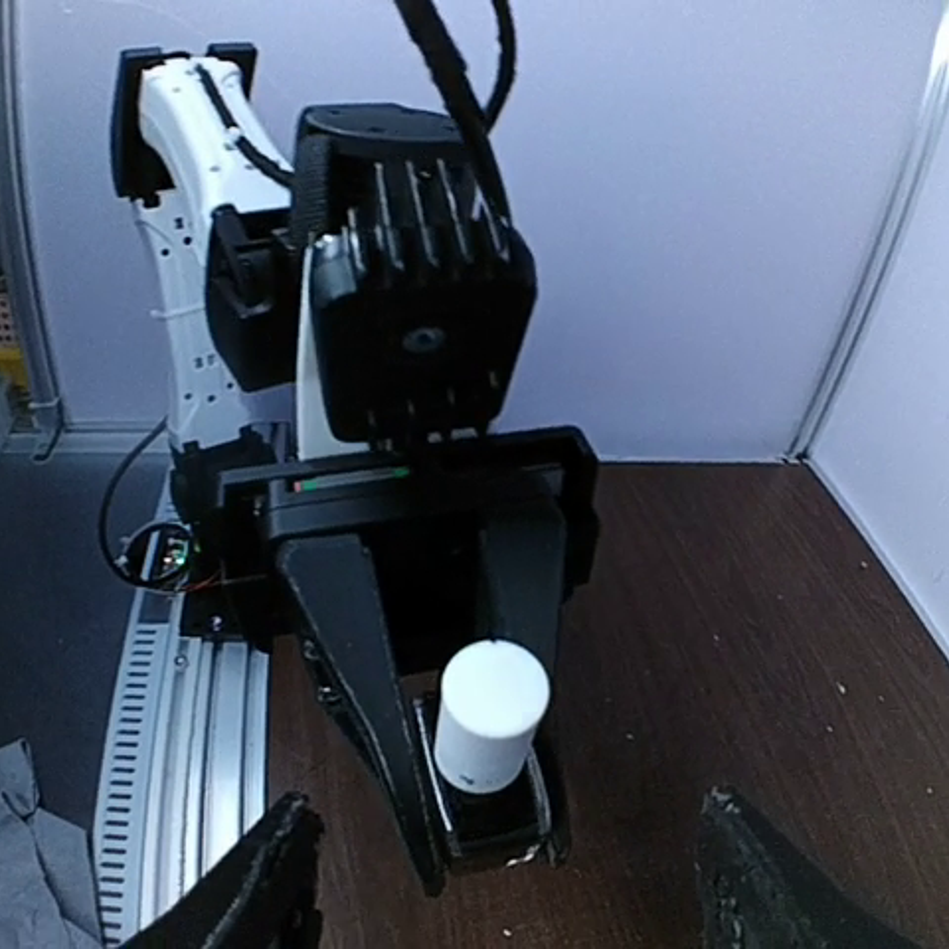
Euclidean distance to the white cap at pixel x=497, y=690 from fingertips: 2 centimetres
